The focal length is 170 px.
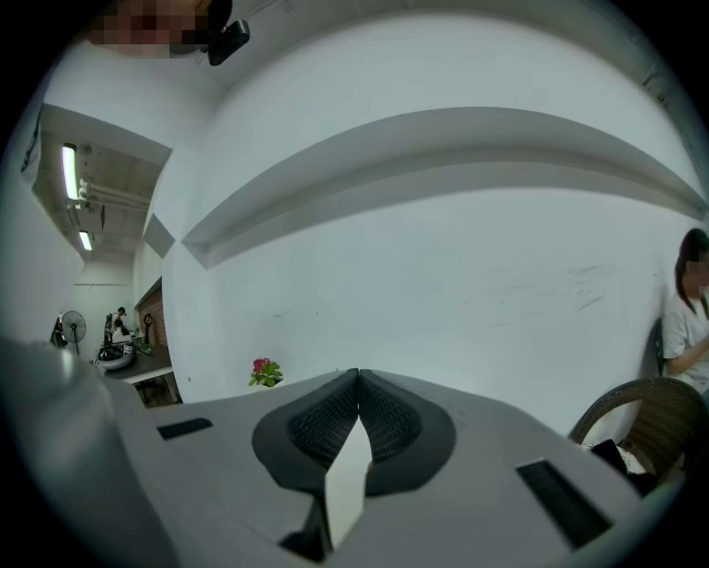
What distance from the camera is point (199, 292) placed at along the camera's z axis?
738 mm

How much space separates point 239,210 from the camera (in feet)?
1.874

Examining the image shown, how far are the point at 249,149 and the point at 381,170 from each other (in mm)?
484

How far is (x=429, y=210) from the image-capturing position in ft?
1.378

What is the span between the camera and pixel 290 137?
37.6 cm

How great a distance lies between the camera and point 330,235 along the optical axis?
1.683ft

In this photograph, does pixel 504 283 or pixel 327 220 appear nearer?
pixel 504 283

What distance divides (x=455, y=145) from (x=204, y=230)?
1.085 metres

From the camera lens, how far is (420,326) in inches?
16.77

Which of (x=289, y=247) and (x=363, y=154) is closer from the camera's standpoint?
(x=363, y=154)

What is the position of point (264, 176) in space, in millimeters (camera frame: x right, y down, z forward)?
(-290, -344, 433)

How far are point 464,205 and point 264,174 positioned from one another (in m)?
0.596

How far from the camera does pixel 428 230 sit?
0.421m

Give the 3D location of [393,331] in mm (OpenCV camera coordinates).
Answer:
(103, 124, 448)

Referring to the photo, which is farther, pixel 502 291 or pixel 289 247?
pixel 289 247

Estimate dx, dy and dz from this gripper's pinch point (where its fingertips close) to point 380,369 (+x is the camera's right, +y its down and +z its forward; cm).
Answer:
(7.7, 19.2, 35.1)

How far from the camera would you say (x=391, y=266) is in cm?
45.2

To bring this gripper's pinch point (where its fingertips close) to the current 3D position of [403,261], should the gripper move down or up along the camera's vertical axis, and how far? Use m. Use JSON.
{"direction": "up", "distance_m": 0.121}

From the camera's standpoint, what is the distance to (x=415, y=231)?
432 mm

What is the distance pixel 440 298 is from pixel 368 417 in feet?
1.268

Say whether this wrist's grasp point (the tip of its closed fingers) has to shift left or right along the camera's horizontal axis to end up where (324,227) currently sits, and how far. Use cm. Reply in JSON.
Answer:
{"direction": "left", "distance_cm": 9.8}

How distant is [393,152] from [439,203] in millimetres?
206

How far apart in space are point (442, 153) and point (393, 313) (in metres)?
0.511

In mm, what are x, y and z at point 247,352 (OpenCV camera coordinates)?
(-488, 296, 646)

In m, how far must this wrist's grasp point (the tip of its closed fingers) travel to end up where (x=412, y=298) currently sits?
0.363
